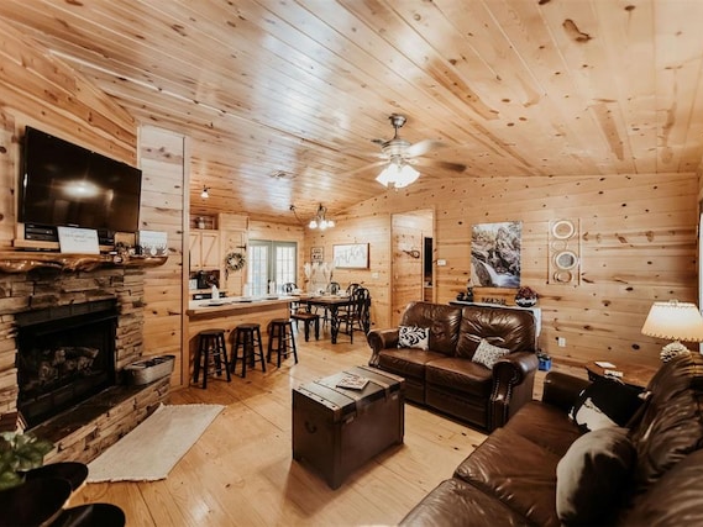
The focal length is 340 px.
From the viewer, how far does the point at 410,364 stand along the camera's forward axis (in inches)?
137

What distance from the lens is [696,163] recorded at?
352 centimetres

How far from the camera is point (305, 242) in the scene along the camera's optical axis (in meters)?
9.11

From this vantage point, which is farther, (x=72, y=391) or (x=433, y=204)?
(x=433, y=204)

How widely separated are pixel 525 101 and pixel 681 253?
3205mm

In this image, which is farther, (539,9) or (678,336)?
(678,336)

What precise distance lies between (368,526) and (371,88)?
287cm

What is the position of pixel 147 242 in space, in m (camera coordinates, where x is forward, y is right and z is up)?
(3.58, -2.16, 0.22)

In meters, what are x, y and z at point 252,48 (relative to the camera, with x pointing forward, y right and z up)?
(2.16, -0.63, 1.37)

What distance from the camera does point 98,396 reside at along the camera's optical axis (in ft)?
9.33

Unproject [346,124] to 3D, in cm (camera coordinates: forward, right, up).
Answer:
(334, -5, 138)

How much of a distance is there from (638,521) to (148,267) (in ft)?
13.2

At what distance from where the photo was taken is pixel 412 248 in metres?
7.53

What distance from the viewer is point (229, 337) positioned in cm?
447

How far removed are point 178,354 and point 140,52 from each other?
9.80 feet

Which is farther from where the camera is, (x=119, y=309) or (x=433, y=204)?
(x=433, y=204)

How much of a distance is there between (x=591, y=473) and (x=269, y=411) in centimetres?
276

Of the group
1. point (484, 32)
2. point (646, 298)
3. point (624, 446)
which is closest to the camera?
point (624, 446)

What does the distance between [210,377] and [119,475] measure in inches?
75.1

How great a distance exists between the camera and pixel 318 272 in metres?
8.54

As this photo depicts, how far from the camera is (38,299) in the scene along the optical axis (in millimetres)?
2331

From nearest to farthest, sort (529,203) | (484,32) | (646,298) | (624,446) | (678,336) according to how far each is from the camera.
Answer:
(624,446) → (484,32) → (678,336) → (646,298) → (529,203)

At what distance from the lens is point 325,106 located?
2.97 meters
